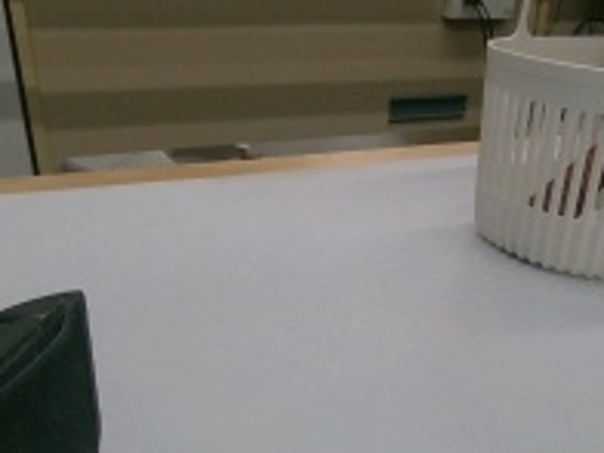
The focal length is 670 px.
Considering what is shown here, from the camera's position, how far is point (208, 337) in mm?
275

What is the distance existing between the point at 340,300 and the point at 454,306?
52 millimetres

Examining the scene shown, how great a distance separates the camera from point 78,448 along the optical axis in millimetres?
83

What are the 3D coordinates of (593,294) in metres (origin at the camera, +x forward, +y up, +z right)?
(0.310, -0.032, 0.139)

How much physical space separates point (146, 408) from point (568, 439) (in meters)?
0.145

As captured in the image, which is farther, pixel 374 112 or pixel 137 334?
pixel 374 112

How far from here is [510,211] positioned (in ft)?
1.098

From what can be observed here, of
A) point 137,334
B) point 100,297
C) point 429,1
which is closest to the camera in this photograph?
point 137,334

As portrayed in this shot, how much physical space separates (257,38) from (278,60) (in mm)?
68

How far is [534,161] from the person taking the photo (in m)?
0.316

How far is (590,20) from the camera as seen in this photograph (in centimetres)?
159.2

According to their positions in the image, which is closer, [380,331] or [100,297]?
[380,331]

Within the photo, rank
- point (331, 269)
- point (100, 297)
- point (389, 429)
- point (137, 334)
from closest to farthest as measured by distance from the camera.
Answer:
point (389, 429) < point (137, 334) < point (100, 297) < point (331, 269)

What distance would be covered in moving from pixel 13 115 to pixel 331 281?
1.208 metres

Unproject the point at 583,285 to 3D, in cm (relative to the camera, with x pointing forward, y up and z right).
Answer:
(31.9, -2.9, 13.8)

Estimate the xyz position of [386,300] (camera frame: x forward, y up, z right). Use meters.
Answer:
(0.305, -0.034, 0.039)

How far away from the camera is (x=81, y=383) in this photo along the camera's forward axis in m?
0.084

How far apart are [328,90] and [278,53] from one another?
149 mm

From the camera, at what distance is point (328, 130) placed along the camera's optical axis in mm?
1617

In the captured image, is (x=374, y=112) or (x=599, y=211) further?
(x=374, y=112)

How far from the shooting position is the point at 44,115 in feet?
4.586

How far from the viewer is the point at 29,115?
137.8 cm

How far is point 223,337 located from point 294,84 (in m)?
1.316
